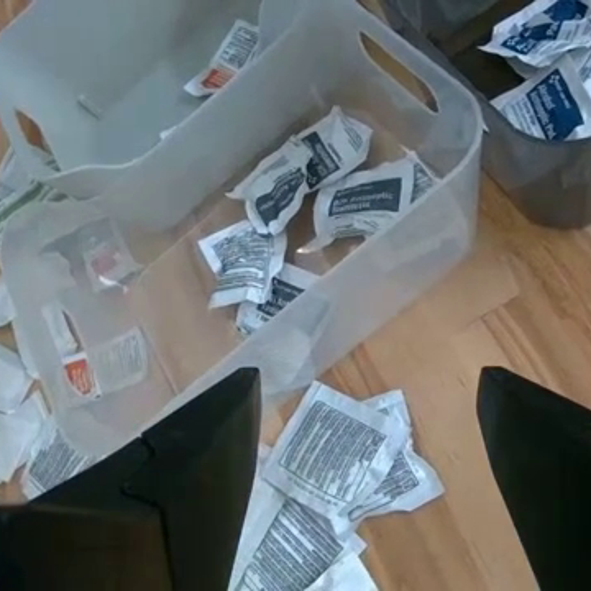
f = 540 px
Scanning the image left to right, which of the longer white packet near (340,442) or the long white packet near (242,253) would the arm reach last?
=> the longer white packet
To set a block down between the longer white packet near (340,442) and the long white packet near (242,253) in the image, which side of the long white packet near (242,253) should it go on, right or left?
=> right
